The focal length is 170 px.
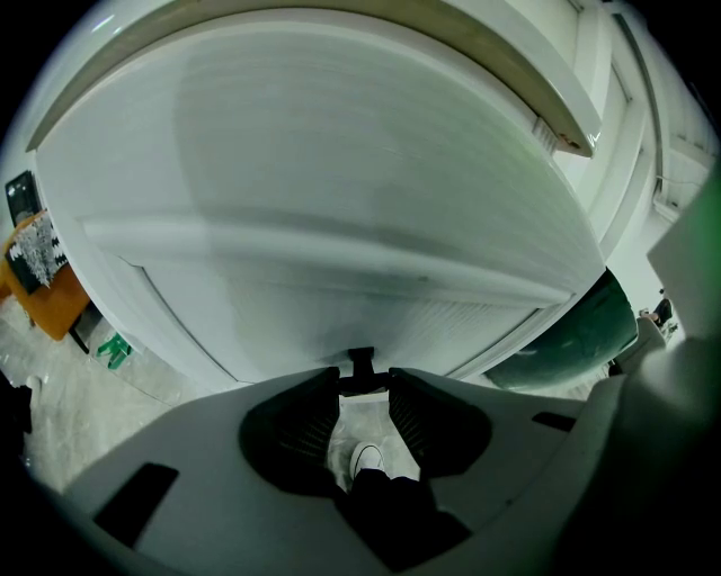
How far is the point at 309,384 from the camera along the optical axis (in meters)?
0.070

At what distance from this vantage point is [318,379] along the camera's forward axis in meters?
0.075

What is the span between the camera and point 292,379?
0.230ft

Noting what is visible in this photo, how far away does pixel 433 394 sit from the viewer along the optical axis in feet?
0.198

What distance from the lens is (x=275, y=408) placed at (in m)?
0.049

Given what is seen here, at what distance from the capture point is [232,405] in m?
0.046

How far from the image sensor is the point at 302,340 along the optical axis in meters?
0.093

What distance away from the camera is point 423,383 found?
0.225 feet
